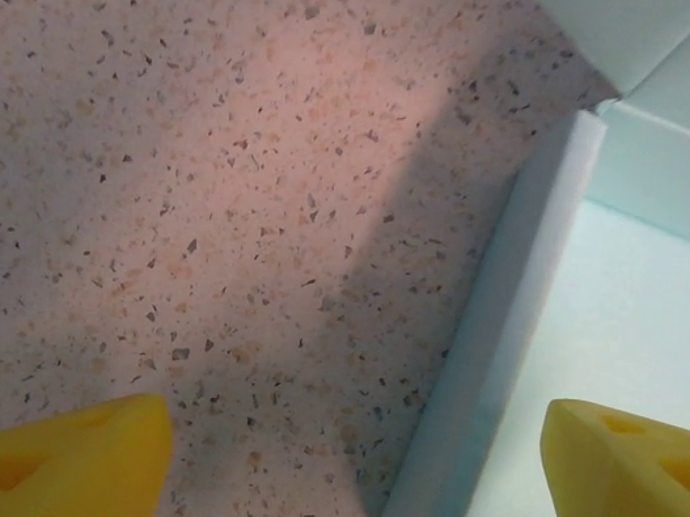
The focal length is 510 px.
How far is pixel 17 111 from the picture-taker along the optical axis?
0.14m

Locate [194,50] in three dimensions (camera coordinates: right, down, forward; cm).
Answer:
(-4.3, -5.9, 14.2)

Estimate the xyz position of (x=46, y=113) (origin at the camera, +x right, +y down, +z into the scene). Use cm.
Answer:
(-8.5, -4.1, 14.2)

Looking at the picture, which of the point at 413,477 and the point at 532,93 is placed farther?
the point at 532,93

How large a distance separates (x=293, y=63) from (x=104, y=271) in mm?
77

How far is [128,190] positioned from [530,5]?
0.405 ft

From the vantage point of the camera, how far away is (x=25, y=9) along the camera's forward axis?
146 mm

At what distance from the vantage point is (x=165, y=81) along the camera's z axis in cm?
14.2

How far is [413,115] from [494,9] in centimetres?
3.9

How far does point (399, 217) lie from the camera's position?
0.14m

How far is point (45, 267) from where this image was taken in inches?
5.41

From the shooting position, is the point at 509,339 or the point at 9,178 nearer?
the point at 509,339

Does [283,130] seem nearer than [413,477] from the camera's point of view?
No

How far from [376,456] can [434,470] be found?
0.03m

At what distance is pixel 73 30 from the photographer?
0.14m

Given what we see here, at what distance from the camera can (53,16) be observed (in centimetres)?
14.5

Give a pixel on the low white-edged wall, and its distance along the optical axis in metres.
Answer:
(506,317), 0.092 metres

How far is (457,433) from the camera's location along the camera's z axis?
93mm
